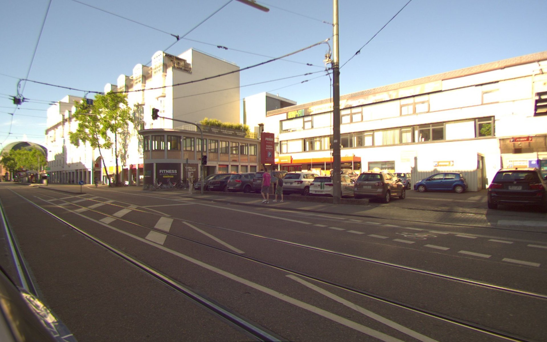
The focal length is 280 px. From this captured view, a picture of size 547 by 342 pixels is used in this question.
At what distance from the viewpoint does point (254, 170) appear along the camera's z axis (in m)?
41.7

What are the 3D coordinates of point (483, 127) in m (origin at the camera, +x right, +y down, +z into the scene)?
(23.51, -4.56, 31.11)

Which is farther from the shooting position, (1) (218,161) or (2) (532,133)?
(1) (218,161)

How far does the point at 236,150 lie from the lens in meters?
39.1

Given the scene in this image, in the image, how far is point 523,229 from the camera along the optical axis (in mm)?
8317

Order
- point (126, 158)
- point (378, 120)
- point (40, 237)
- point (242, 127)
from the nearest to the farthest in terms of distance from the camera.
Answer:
point (40, 237) → point (378, 120) → point (242, 127) → point (126, 158)

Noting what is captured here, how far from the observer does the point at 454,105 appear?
90.8 feet

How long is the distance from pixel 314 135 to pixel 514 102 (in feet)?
67.0

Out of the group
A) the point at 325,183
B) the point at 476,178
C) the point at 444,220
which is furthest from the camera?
the point at 476,178

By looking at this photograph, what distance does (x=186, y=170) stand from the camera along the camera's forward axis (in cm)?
3304

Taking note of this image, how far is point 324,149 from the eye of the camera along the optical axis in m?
37.7

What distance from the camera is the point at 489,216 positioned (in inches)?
416

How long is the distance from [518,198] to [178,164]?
96.4 feet

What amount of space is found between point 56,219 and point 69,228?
2.72 meters

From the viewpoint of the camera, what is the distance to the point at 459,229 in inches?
334

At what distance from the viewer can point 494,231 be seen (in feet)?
26.7

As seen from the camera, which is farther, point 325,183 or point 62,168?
point 62,168

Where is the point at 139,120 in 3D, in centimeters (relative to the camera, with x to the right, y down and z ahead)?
(-2030, -759, 4459)

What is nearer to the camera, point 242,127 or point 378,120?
point 378,120

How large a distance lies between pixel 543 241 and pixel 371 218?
16.1 ft

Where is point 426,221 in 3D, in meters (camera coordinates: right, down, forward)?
(5.56, 1.78, 10.08)

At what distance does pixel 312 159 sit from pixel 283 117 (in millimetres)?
8123

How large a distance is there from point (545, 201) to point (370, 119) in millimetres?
24275
